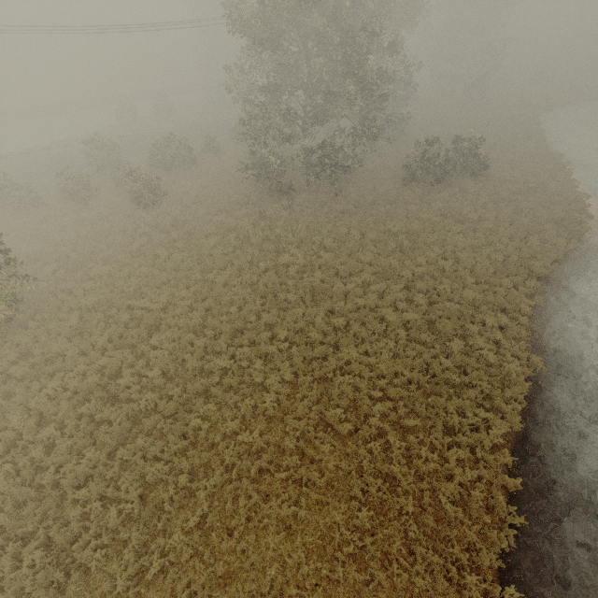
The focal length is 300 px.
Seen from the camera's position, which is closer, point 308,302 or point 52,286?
point 308,302

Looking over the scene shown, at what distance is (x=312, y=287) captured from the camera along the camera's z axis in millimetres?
16562

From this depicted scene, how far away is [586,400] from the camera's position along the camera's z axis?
1139 centimetres

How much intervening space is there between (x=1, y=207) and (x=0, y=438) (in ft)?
76.9

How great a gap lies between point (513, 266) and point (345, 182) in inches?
609

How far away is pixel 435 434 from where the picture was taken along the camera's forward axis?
10328mm

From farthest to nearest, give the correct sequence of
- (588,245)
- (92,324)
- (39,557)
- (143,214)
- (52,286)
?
1. (143,214)
2. (588,245)
3. (52,286)
4. (92,324)
5. (39,557)

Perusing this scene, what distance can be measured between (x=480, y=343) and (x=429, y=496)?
6564 mm

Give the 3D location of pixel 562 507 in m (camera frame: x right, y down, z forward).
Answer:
(7.92, 6.26, 8.97)

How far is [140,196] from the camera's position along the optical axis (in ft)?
77.5

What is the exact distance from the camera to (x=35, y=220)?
75.3 ft

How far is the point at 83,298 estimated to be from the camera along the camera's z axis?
15.5 meters

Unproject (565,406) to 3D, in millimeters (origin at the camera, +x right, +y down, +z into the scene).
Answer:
(10002, 4046, 11211)

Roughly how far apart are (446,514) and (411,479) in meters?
1.20

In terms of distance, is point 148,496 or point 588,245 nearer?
point 148,496

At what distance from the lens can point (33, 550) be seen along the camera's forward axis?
842 cm

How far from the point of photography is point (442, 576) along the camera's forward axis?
7.43 m

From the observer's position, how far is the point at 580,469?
382 inches

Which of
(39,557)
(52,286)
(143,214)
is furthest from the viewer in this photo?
(143,214)

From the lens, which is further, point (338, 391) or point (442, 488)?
point (338, 391)

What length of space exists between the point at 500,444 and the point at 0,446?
17.4 m

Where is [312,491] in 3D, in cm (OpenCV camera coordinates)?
(43, 610, 945)
